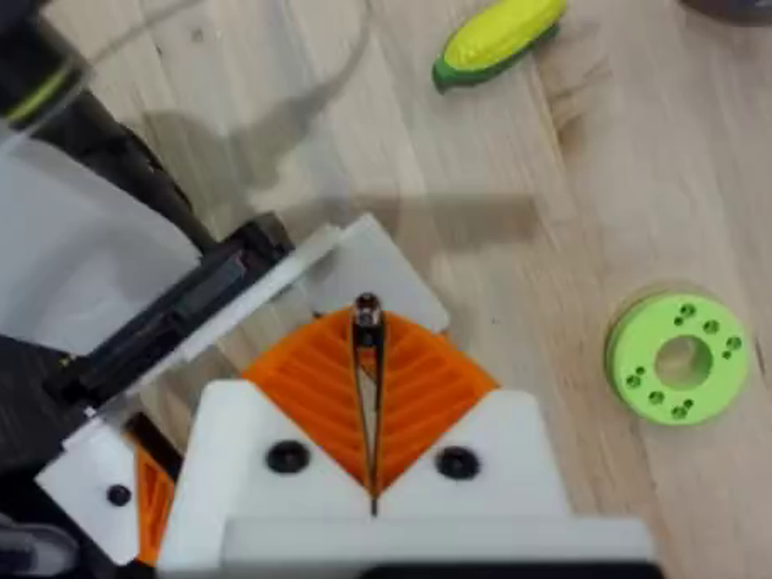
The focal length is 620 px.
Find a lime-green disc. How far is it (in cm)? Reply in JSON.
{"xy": [678, 340], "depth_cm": 41.8}
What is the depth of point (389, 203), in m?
0.41
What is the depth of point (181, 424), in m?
0.43
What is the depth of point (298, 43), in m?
0.40
